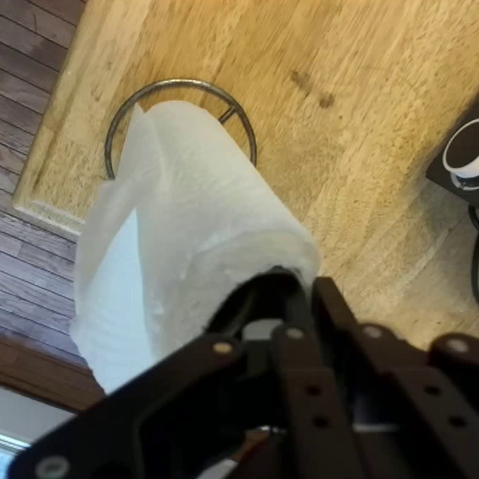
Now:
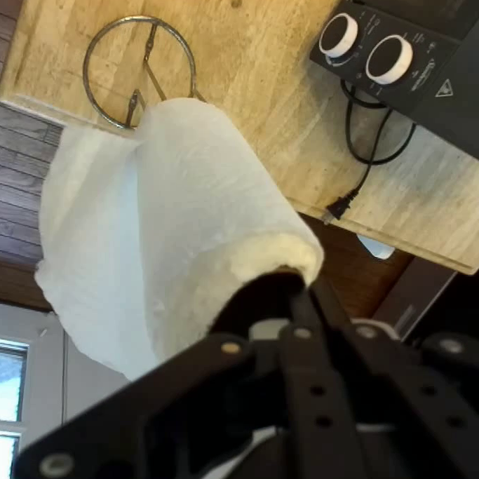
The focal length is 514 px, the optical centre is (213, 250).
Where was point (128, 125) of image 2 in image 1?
hidden
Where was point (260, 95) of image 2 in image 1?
[352, 219]
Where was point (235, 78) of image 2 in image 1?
[319, 197]
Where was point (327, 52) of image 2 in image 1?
[456, 170]
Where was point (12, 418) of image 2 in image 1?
out of view
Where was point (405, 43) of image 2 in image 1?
out of view
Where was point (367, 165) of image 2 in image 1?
out of view
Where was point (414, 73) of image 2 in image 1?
out of view
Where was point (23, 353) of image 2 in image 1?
hidden
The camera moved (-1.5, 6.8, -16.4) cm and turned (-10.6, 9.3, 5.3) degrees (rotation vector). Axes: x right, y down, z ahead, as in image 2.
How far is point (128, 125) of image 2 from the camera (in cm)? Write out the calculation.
Same point in image 1: hidden, so can't triangulate
Estimated depth ≈ 60.6 cm
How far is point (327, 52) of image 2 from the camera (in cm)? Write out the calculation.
Same point in image 1: (456, 170)
Lens distortion: small
Without the rotation = (456, 170) rotated by (10.6, -9.3, -5.3) degrees = (357, 58)
Parallax in x = 357 - 327 = 30 px
Pixels from centre = 357 - 213 = 144 px
Depth = (focal length × move right - pixels from centre × move ahead) / parallax = (514 × (-1.5) - 144 × (-16.4)) / 30 = (-771 - (-2361.6)) / 30 = 1590.6 / 30 = 53.0 cm
